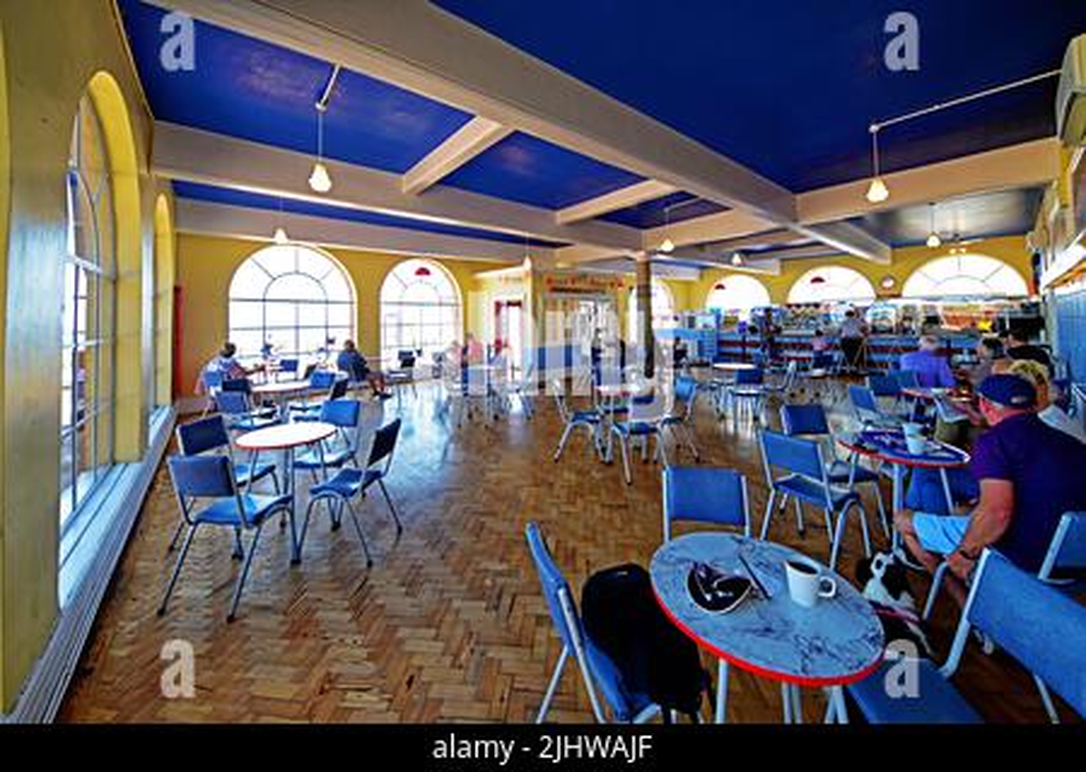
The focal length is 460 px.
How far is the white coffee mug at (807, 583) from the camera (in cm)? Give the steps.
Endpoints: (786, 583), (836, 583)
True size ≈ 14.0 cm
Size in the image = 836 - 786 = 50 px
Distance from the camera = focal length · true size / size in the image = 460 · 14.0 / 50 = 128.8 cm
